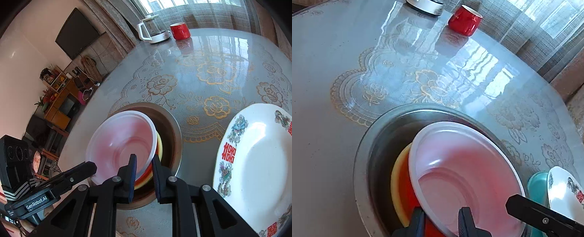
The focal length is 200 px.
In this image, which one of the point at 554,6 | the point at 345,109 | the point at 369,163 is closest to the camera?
the point at 369,163

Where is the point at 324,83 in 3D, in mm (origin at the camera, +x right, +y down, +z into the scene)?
(-143, -51, 228)

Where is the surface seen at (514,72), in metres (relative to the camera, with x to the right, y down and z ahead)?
(0.262, -0.168, 0.659)

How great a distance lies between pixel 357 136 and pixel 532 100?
52.7cm

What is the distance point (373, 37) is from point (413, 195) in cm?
33.4

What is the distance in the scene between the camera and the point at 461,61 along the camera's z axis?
0.467m

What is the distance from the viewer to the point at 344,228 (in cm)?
13.7

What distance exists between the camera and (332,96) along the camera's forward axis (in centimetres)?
22.0

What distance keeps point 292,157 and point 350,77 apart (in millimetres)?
139

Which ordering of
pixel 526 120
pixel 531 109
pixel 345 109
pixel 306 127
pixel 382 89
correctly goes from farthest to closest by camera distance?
pixel 531 109, pixel 526 120, pixel 382 89, pixel 345 109, pixel 306 127

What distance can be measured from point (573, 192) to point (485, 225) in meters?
0.250

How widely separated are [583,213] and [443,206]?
0.303m

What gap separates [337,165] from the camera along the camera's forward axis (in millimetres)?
170

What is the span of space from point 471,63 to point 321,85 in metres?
0.367

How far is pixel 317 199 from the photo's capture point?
0.140 metres

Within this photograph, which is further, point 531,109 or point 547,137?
point 531,109

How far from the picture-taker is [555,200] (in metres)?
0.272

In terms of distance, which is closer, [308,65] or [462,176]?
[462,176]

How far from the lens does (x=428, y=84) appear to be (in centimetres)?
33.2

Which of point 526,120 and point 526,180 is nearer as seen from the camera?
point 526,180

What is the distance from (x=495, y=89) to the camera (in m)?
0.463

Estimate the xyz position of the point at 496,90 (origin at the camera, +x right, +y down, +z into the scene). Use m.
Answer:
(0.136, -0.068, 0.462)

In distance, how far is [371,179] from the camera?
12.7cm
